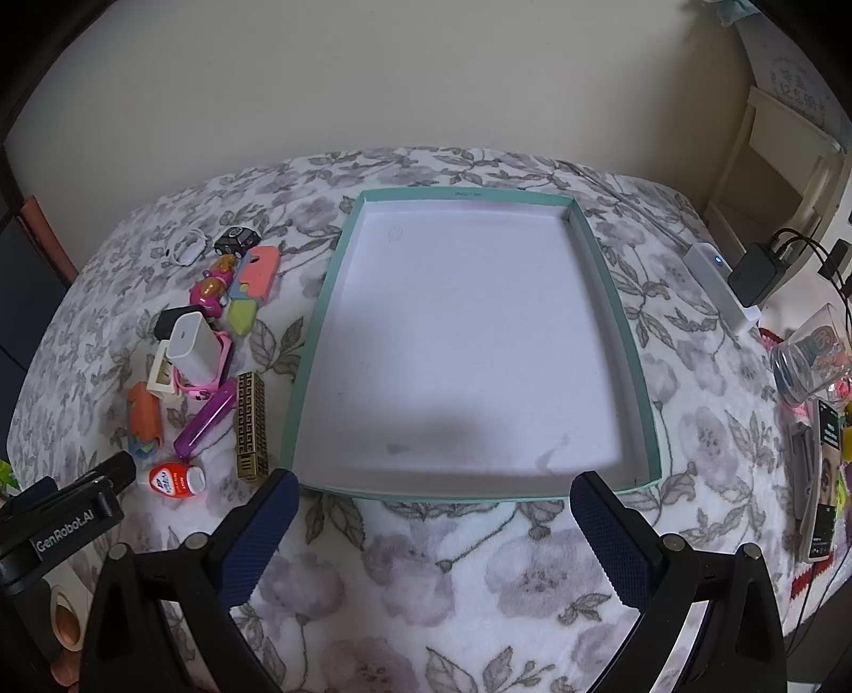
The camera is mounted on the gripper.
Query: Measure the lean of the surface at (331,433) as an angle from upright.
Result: 90 degrees
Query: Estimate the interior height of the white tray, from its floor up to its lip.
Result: 22 mm
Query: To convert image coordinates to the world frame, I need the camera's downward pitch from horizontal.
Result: 57 degrees
